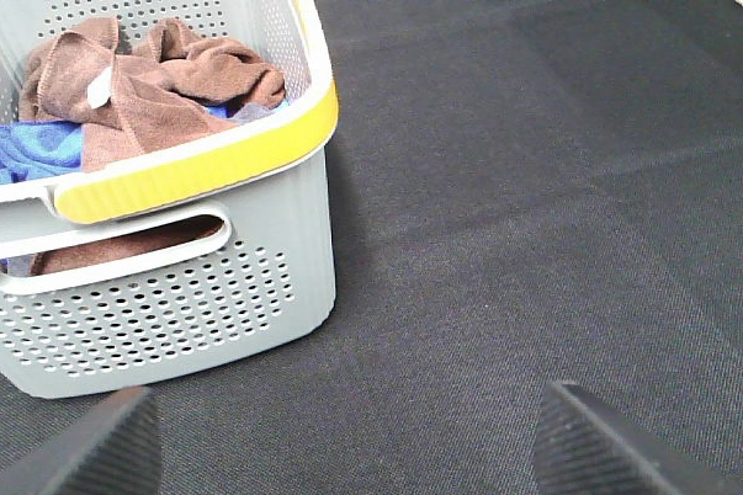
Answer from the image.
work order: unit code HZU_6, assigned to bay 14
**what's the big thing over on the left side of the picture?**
it's a plastic basket with small holes in its sides and some cloths inside.

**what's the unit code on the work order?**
HZU_6

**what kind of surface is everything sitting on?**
it's a dark, woven-looking fabric surface with some creases in it.

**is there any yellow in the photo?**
yes, the handle is yellow.

**what correction lines the end effector up with the bunched brown towel @ (153,104)? horizontal and vertical
Use a full sentence.**
To point right at the bunched brown towel @ (153,104), I need to shift 0.129m to the left and 0.029m up.

**With 0.57m more along my pointing direction, would I still be short of the bunched brown towel @ (153,104)? Return a boolean.**
False

